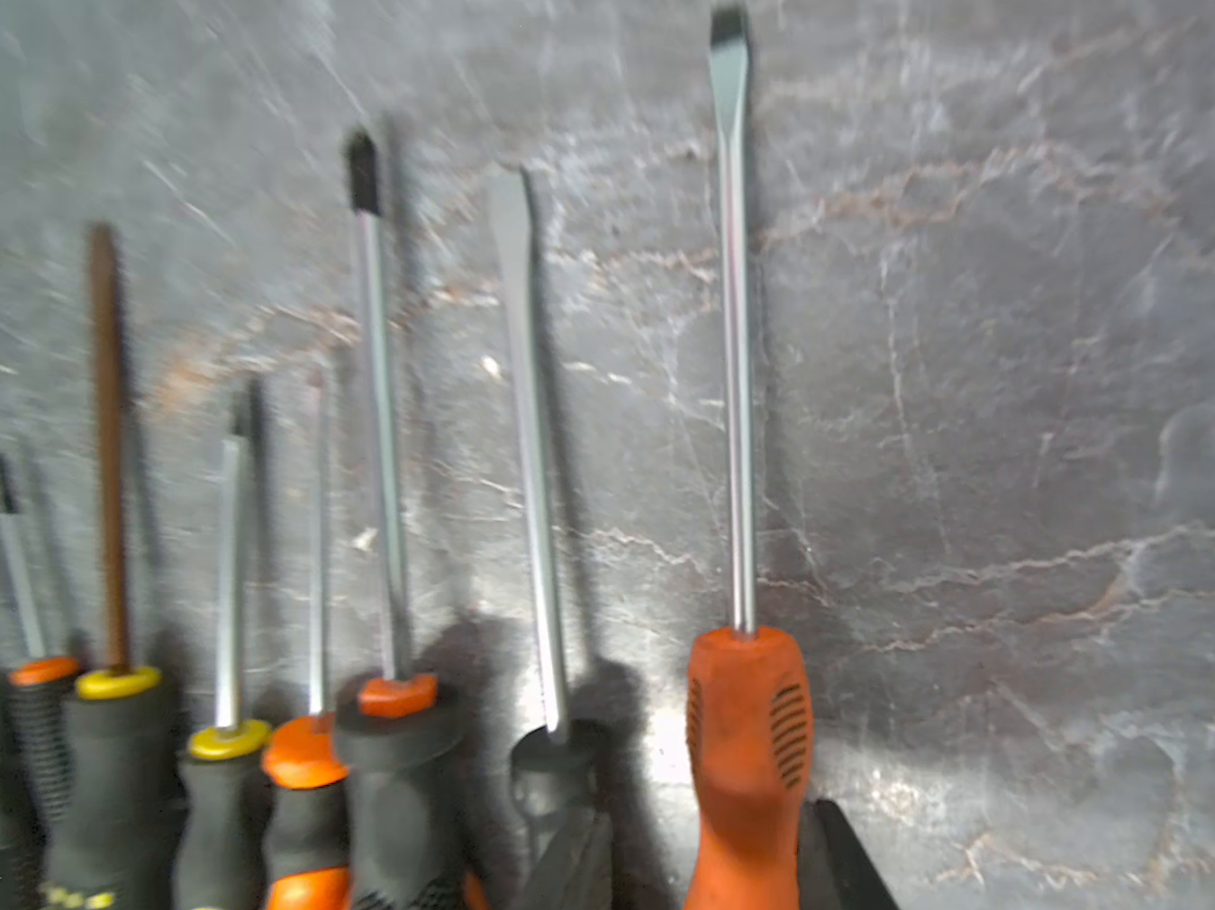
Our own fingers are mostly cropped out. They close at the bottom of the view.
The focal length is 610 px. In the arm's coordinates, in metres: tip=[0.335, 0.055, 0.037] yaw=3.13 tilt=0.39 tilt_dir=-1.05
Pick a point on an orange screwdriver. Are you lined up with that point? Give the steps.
Orange screwdriver: pixel (745, 717)
Going straight down, the gripper lands at: (710, 826)
Offset right in the image ≈ 0.005 m
Offset up in the image ≈ 0.018 m
Image right, in the arm's axes = (cos(yaw), sin(yaw)) = (cos(3.13), sin(3.13)) = (-1.000, 0.012)
Image up, in the arm's axes = (-sin(yaw), cos(yaw)) = (-0.012, -1.000)
Move = offset right × image right + offset up × image up = 0.005 × (-1.000, 0.012) + 0.018 × (-0.012, -1.000) = (-0.005, -0.018) m
New position = tip + move = (0.335, 0.055) + (-0.005, -0.018) = (0.330, 0.037) m
Distance to move = √((-0.005)² + (-0.018)²) = 0.019 m
Lined up (within 0.02 m)? 0.019 < 0.02, so yes
